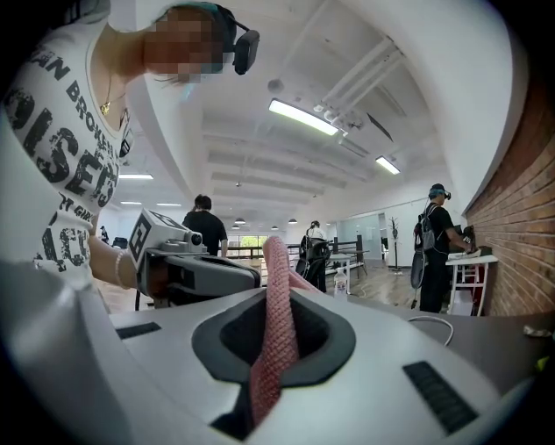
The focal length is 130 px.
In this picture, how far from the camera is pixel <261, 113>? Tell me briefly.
Maybe 1.97 metres.
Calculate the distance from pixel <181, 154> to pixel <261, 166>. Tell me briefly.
Roughly 2.50 metres.
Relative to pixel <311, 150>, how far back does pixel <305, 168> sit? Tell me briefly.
My estimate is 1.10 metres.
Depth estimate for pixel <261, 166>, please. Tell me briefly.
3.79 metres, roughly.
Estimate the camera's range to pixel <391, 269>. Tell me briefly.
That's 3.51 metres.
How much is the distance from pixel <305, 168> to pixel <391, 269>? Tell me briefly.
The distance is about 4.58 metres.
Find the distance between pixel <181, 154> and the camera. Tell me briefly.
About 1.59 metres.
